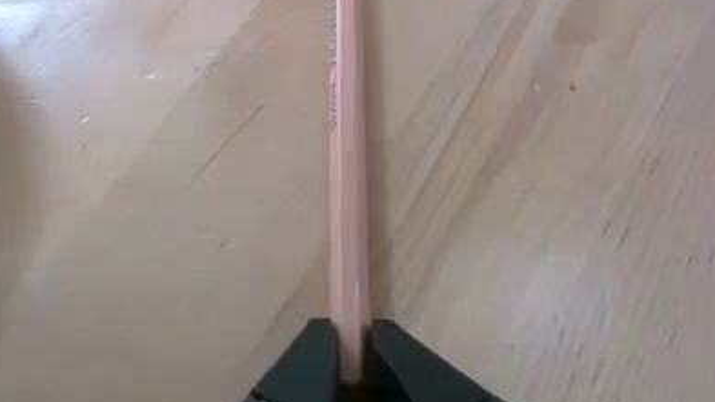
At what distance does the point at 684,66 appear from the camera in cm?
11.8

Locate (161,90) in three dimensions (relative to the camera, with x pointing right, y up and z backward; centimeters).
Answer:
(-4.0, 2.2, -11.8)

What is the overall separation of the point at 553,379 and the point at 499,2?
0.07 m

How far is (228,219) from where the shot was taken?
0.11 metres

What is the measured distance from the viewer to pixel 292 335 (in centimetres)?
10.1

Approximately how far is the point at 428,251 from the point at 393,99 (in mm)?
31

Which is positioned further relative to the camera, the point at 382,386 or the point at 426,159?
the point at 426,159

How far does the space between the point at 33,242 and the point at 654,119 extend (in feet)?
0.39

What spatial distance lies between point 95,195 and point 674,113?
0.360 ft

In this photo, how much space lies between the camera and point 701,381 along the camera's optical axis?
0.313ft

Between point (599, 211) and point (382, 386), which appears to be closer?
point (382, 386)

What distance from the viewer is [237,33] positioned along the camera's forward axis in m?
0.12

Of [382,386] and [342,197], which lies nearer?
[382,386]

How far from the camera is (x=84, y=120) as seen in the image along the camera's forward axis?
0.385ft

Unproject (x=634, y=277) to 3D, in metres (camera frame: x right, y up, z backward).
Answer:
(0.046, -0.013, -0.102)

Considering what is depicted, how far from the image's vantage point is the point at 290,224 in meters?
0.11

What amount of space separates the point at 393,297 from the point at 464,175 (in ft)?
0.08

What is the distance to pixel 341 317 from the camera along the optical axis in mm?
102

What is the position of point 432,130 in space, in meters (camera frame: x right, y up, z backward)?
(0.014, 0.013, -0.113)

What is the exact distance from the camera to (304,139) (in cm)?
11.5
